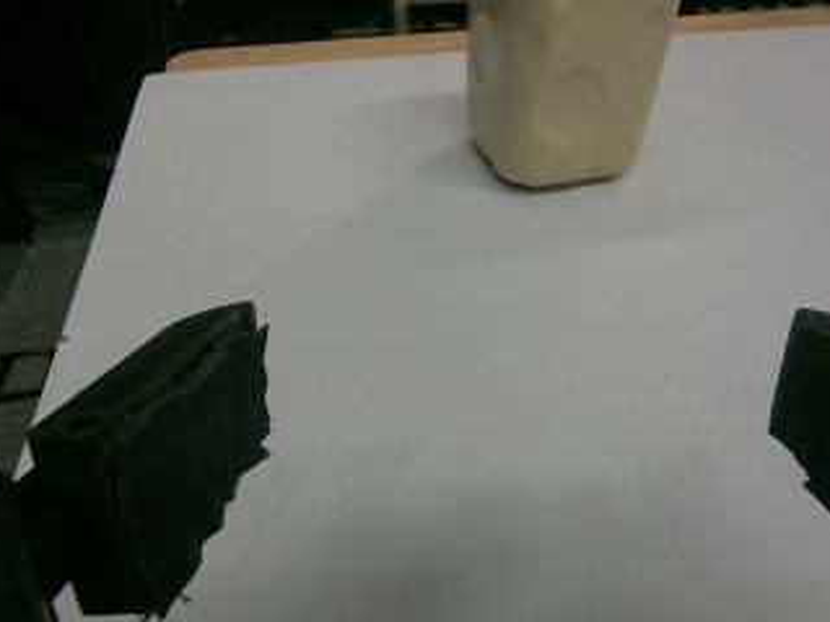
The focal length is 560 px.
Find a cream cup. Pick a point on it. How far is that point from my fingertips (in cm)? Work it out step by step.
Where the fingertips would meet: at (518, 343), depth: about 11.2 cm
Cream cup: at (566, 89), depth: about 24.8 cm
Forward = object depth - fingertip depth = 24.8 - 11.2 = 13.6 cm
Right of the fingertips: about 3.5 cm
Down from the fingertips: about -10.5 cm
Straight-line distance = sqrt(forward^2 + right^2 + down^2) = sqrt(13.6^2 + 3.5^2 + (-10.5)^2) = 17.5 cm
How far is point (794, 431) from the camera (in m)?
0.088
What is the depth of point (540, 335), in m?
0.222
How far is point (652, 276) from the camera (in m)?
0.248
